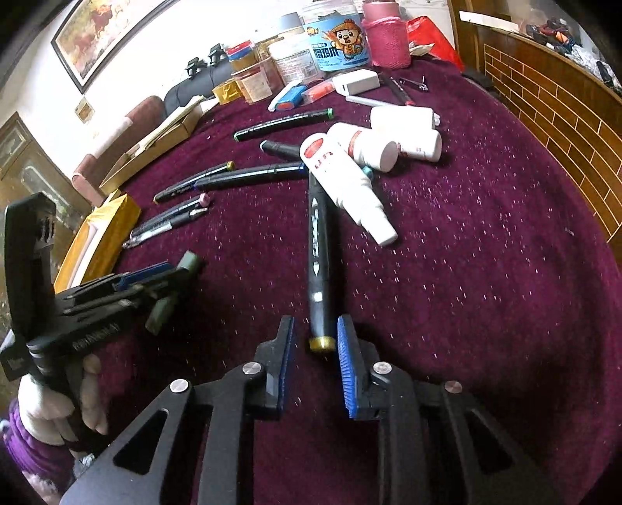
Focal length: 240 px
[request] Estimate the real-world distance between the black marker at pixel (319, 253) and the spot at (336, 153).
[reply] The black marker at pixel (319, 253) and the spot at (336, 153) are 7.9 centimetres apart.
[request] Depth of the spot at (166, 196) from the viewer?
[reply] Looking through the camera, the spot at (166, 196) is about 28.3 centimetres away.
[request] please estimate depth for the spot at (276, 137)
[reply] The spot at (276, 137) is at a depth of 27.3 centimetres.
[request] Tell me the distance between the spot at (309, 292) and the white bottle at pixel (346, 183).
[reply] Measured point to point, the spot at (309, 292) and the white bottle at pixel (346, 183) are 7.7 centimetres apart.
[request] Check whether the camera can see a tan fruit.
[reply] No
